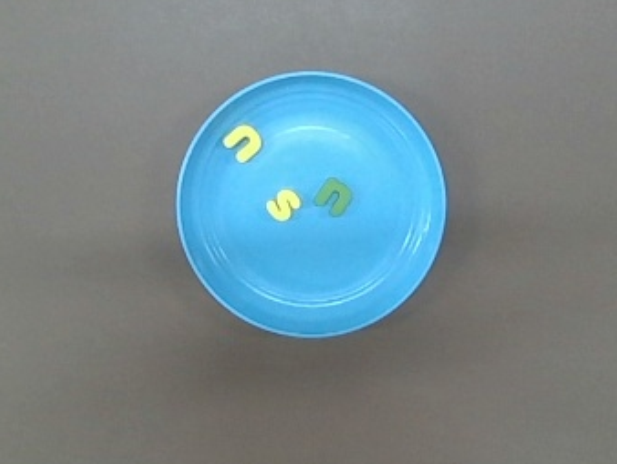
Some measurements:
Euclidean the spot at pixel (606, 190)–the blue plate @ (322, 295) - 23.2 cm
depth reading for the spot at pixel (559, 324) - 56.2 cm
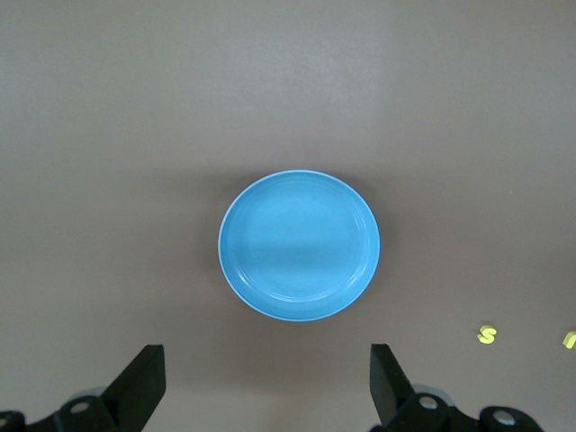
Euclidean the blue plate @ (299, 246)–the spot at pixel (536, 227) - 30.8 cm
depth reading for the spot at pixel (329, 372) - 50.4 cm
